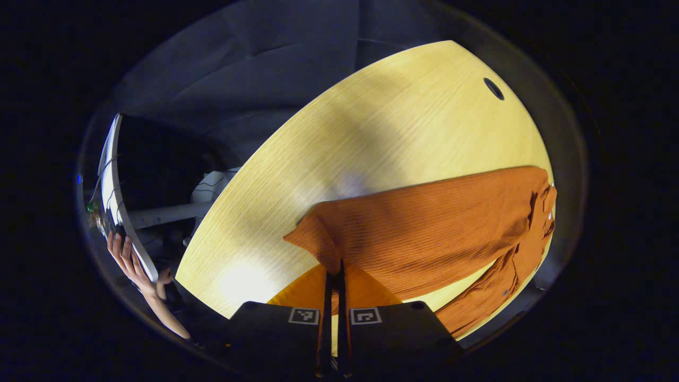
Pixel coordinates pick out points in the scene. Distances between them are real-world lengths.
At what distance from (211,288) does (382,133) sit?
0.28 m

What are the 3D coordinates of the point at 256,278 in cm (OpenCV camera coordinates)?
(-8.3, 9.4, 13.8)

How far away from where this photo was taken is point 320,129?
127mm

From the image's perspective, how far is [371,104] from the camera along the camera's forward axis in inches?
4.96

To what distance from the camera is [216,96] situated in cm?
32.1

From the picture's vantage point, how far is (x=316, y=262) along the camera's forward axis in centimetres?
13.8

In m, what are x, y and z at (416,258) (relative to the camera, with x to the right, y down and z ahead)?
(0.073, 0.066, 0.137)

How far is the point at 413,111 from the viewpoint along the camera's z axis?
128 mm

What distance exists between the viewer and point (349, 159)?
13.0 cm

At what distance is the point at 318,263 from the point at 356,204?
0.07m

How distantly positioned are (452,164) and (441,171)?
1.7 cm

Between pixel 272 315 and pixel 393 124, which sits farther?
pixel 393 124

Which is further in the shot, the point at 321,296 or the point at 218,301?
the point at 218,301

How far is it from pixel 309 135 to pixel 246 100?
0.49m

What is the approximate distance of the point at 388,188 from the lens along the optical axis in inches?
5.23

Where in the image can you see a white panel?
[113, 180]

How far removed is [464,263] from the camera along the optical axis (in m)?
0.14

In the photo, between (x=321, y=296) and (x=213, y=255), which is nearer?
(x=321, y=296)
